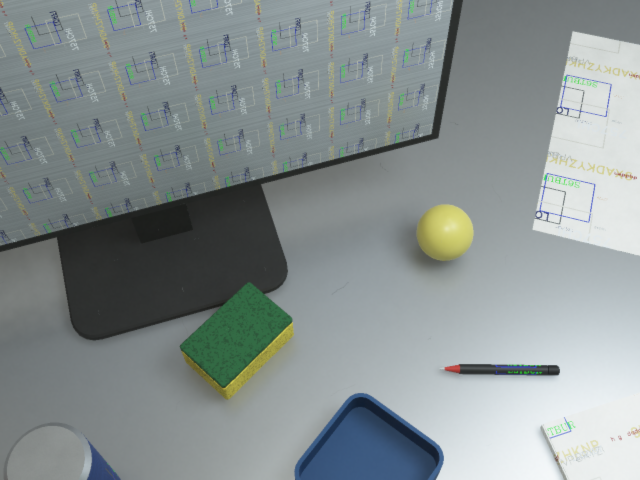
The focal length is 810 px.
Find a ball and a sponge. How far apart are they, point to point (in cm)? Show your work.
Ball: pixel (444, 232), depth ≈ 79.2 cm
Sponge: pixel (237, 340), depth ≈ 75.3 cm
Gap across the image ≈ 22.1 cm
Depth gap = 79.2 - 75.3 = 3.9 cm
Distance = √(gap across the image² + depth gap²) = √(22.1² + 3.9²) = 22.4 cm
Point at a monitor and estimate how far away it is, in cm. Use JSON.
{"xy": [195, 133], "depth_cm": 70.6}
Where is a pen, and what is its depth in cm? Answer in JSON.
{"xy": [504, 369], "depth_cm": 76.4}
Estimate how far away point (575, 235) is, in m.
0.848
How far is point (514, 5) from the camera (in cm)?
102.2
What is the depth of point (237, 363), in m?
0.741
